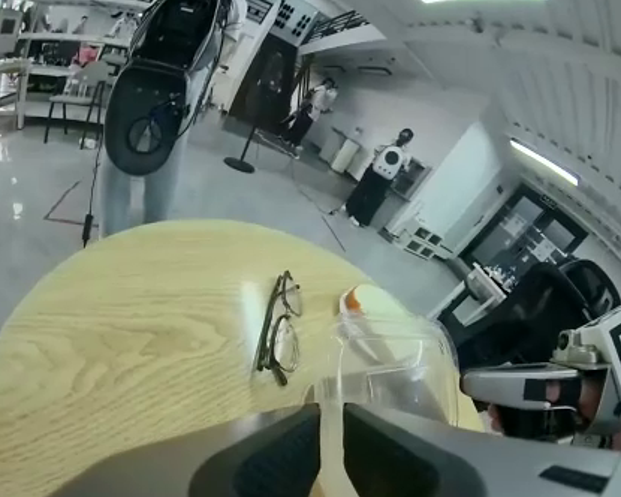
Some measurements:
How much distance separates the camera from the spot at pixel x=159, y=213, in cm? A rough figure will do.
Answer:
The depth is 123 centimeters.
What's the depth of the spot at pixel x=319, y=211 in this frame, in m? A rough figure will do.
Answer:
Somewhere near 2.96 meters.
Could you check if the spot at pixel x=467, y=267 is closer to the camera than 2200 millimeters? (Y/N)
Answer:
N
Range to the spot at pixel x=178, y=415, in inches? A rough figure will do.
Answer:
Somewhere near 5 inches.
